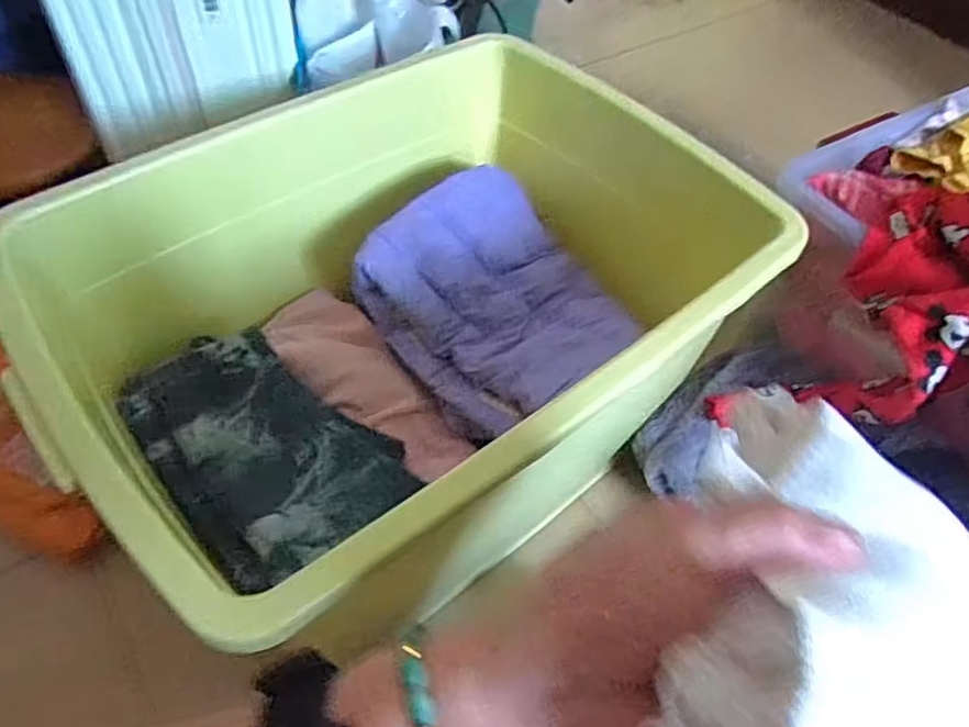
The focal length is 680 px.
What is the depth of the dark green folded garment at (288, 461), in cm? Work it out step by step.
Edges: (195, 339), (335, 547)
True size ~ 23.2 cm
Size in the image = sqrt((335 - 195)**2 + (547 - 339)**2) = 251 px
Depth = focal length * true size / size in the image = 680 * 23.2 / 251 = 62.9 cm
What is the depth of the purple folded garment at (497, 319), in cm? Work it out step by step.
Edges: (404, 206), (562, 393)
True size ~ 26.0 cm
Size in the image = sqrt((562 - 404)**2 + (393 - 206)**2) = 245 px
Depth = focal length * true size / size in the image = 680 * 26.0 / 245 = 72.2 cm
